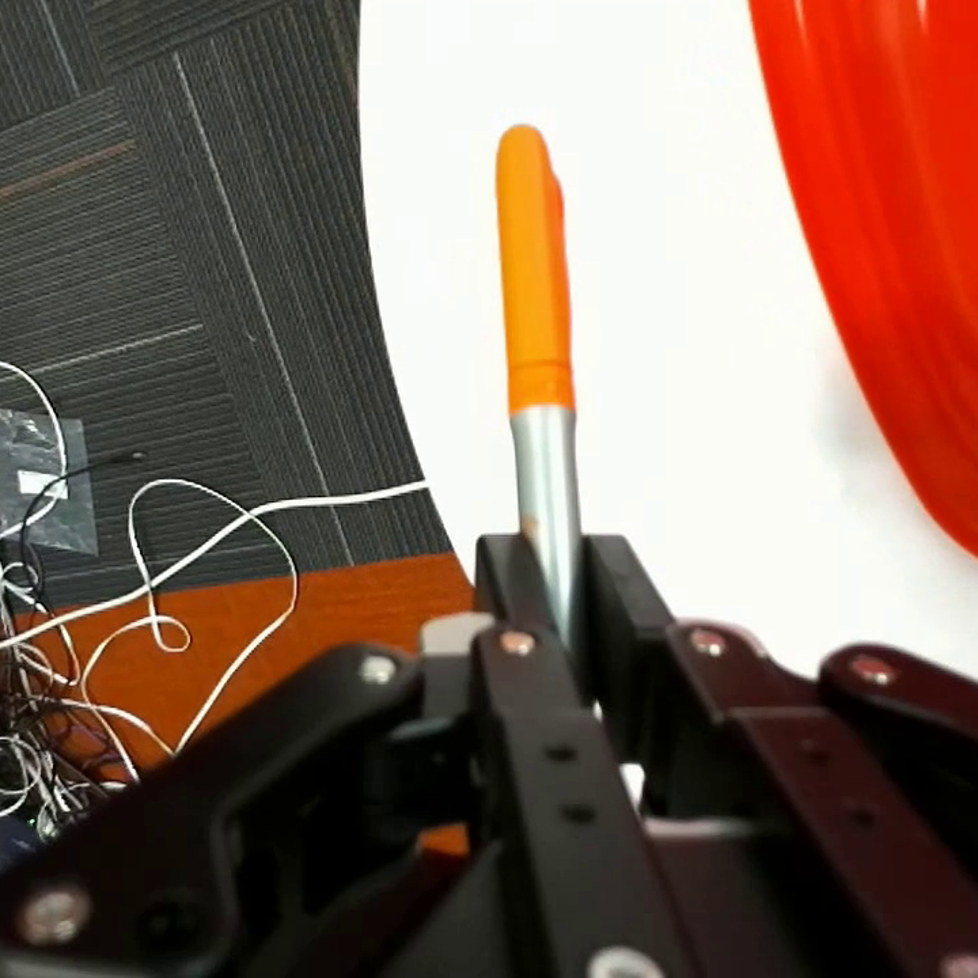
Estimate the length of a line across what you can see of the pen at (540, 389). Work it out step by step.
Actual size ~ 1.1 cm
Endpoints: (508, 391), (573, 387)
Apparent size = sqrt((573 - 508)**2 + (391 - 387)**2) = 65 px
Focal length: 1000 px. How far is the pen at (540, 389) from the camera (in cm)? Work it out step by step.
Depth = focal length * actual size / apparent size = 1000 * 1.1 / 65 = 16.9 cm
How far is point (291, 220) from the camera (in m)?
1.062
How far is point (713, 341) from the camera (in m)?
0.265
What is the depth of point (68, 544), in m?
1.385
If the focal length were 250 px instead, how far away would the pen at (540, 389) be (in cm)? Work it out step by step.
Depth = focal length * actual size / apparent size = 250 * 1.1 / 65 = 4.2 cm
